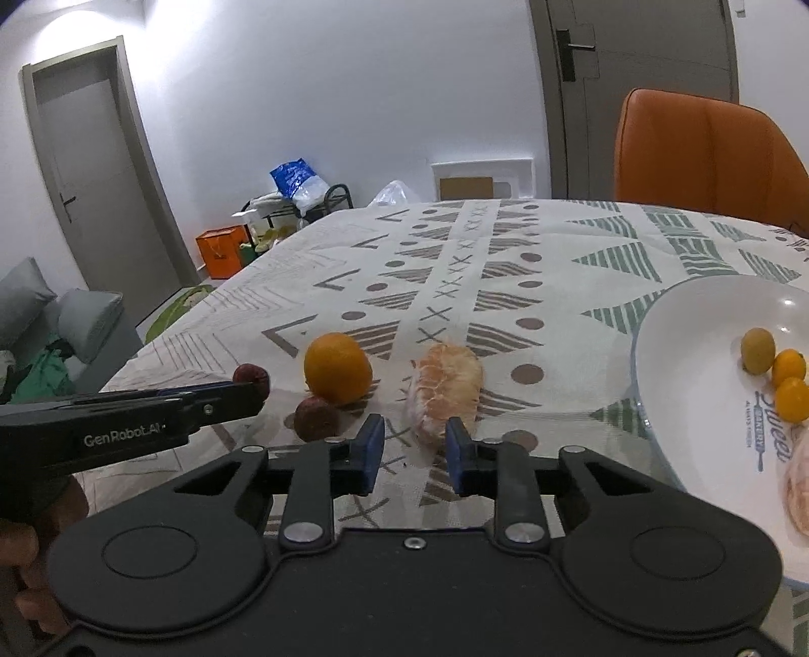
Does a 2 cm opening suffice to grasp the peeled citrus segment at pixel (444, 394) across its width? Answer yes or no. no
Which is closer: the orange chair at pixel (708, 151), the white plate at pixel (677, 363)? the white plate
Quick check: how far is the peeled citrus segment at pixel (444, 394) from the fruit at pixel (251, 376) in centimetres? approx. 10.8 cm
